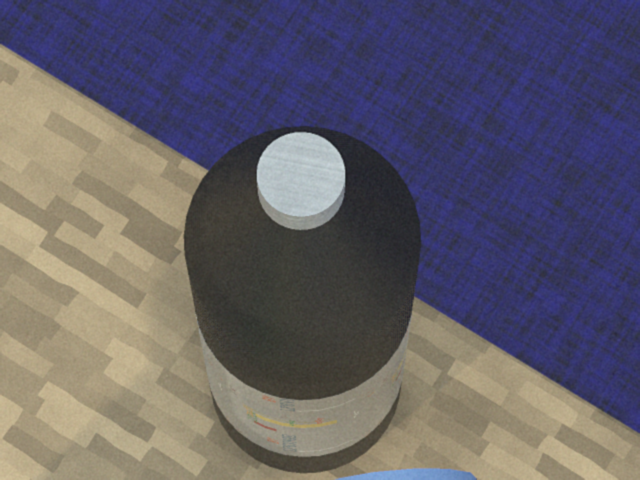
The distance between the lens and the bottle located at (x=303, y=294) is 87.8 cm.
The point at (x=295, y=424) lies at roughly 102.1 cm from the camera.
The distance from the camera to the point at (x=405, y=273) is 90.3 cm.
